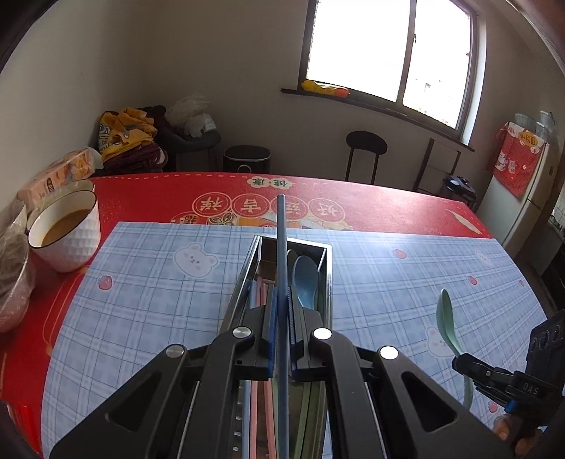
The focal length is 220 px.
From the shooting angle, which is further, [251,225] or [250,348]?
[251,225]

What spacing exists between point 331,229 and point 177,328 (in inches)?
11.12

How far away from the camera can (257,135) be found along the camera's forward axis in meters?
1.094

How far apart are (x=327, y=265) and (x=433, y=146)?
1526 mm

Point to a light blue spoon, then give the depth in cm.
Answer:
(305, 282), 24.2 cm

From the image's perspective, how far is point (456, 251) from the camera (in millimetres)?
360

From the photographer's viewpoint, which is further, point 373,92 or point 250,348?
point 373,92

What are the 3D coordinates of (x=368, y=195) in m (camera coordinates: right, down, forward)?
(0.213, -0.096, 0.491)

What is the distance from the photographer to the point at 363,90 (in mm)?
1074

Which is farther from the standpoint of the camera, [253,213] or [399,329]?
[253,213]

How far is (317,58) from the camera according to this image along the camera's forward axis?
94.6cm

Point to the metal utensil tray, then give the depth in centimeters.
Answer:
[327, 268], 23.9 centimeters

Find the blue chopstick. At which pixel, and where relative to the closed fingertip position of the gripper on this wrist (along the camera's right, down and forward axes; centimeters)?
(280, 254), offset (0.0, -2.2, 0.7)

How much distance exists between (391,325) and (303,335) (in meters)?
0.204

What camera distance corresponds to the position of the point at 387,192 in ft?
1.714

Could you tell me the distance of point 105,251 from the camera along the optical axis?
0.260 metres

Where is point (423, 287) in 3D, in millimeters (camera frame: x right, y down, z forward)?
(222, 81, 278)

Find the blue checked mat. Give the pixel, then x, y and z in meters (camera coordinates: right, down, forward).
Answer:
[159, 282], at (-0.153, 0.061, 0.240)

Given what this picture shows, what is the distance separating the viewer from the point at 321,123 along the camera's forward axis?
107.9cm

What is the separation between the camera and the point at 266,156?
3.299 ft

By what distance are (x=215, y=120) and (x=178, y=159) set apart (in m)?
0.308
